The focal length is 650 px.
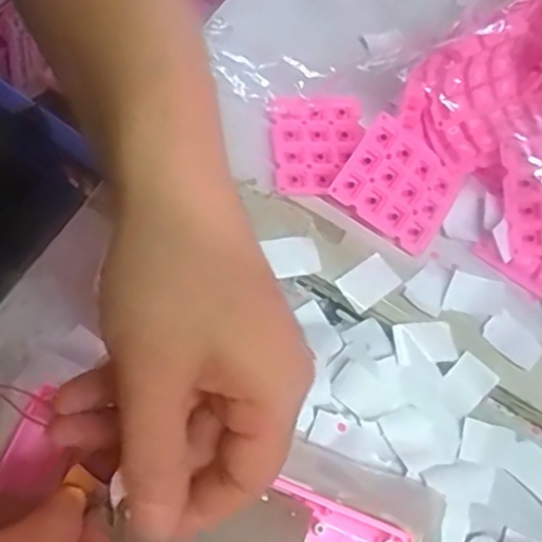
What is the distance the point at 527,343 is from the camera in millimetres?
336

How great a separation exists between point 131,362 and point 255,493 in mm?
68

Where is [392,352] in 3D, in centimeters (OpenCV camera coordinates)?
(6.0, 4.0, 32.7)

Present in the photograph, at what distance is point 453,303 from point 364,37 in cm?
17.2

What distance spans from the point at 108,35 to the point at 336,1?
0.204 meters

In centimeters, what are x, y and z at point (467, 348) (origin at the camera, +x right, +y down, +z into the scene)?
(9.7, 3.8, 32.8)

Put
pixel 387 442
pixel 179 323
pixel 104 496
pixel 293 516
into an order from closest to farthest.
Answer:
pixel 179 323
pixel 104 496
pixel 293 516
pixel 387 442

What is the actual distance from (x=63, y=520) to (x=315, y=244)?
18.5 centimetres

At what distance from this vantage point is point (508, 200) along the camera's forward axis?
1.124 ft

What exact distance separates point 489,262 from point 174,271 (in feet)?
0.674

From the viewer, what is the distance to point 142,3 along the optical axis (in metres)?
0.244

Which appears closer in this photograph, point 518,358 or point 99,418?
point 99,418

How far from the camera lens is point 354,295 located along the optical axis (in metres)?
0.329

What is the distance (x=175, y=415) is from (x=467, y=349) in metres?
0.179

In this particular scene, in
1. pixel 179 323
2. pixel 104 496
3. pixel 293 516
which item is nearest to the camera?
pixel 179 323

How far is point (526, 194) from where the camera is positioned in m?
0.339

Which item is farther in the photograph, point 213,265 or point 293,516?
point 293,516

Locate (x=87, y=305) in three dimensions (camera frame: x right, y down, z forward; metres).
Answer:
(-0.092, 0.017, 0.322)

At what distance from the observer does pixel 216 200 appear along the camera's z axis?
0.677 ft

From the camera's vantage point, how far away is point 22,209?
41.1cm

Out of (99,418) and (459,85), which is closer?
(99,418)

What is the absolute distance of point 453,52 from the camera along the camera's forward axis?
308mm

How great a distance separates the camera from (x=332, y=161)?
1.133 feet
